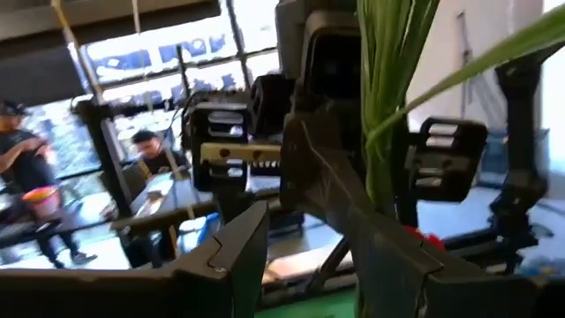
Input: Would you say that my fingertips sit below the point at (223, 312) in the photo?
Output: No.
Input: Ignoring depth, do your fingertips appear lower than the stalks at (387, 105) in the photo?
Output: Yes.
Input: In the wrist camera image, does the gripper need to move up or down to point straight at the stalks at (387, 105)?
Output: Up.
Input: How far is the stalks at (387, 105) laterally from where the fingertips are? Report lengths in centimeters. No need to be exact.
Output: Right 3 centimetres.
